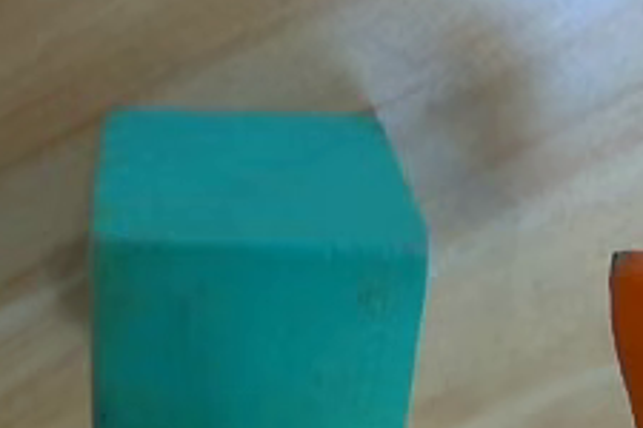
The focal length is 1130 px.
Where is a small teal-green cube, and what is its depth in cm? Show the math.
Position in the image: (261, 238)
Endpoints: (94, 305), (422, 311)
Span in the image = √((422 - 94)² + (311 - 305)²) = 328 px
True span ≈ 3.9 cm
Depth = focal length · true span / span in the image = 1130 · 3.9 / 328 = 13.4 cm
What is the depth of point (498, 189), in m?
0.173
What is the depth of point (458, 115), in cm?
16.7
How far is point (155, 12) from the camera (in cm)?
15.8
